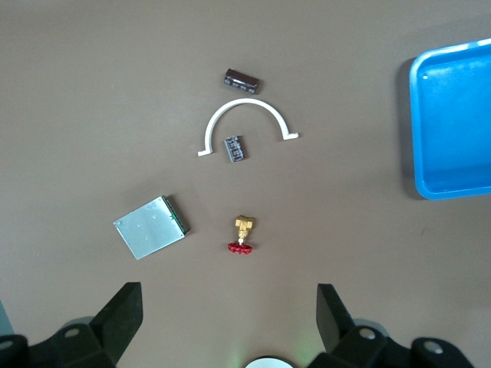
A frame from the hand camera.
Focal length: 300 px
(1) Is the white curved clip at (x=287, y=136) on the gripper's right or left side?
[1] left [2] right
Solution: 2
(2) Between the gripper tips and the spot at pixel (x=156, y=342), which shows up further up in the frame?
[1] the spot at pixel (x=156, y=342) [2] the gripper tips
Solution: 2
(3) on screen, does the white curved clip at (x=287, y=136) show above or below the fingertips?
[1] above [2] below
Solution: 1
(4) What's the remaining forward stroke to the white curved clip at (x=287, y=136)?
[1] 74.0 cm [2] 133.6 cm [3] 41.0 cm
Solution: 3
